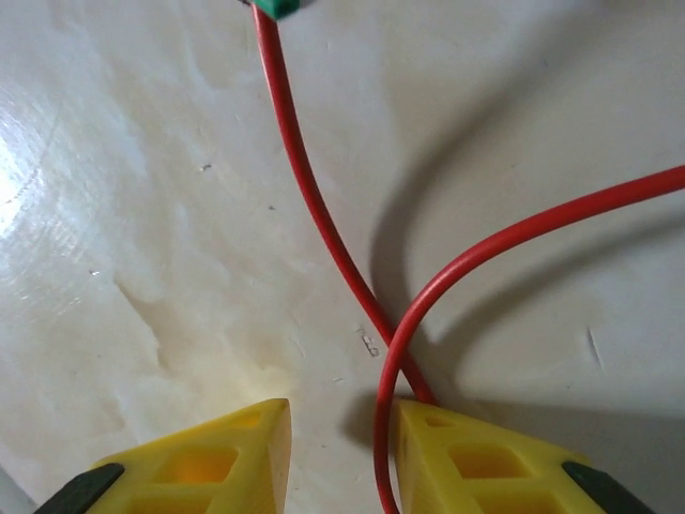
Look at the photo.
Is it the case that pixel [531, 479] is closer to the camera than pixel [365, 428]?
Yes
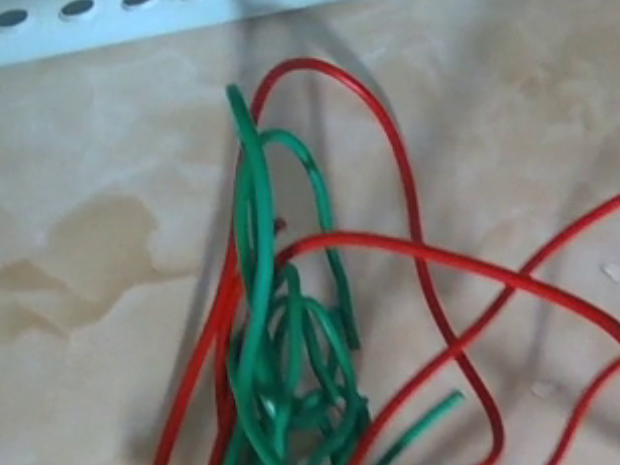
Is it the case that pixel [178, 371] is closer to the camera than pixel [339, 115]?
Yes
